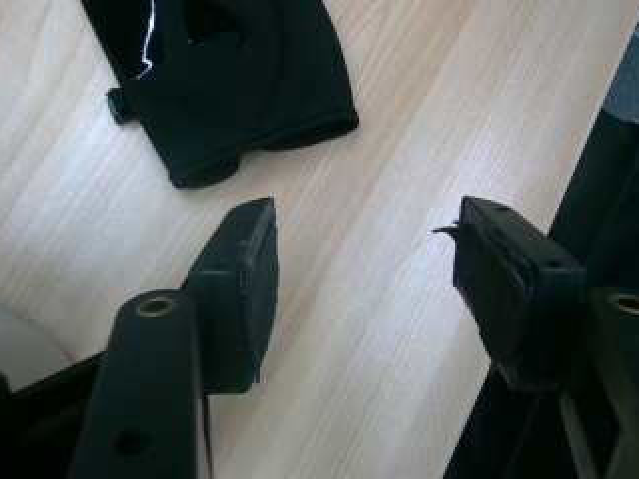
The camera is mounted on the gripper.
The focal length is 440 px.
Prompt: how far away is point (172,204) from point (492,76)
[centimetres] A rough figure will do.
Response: 16 centimetres

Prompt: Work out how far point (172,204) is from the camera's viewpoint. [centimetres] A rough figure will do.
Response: 19 centimetres

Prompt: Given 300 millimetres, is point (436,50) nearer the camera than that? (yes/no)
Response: yes

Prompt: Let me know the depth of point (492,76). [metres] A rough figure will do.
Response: 0.21 metres

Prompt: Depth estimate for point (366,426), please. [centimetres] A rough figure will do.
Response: 18 centimetres

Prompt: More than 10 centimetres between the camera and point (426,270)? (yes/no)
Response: yes

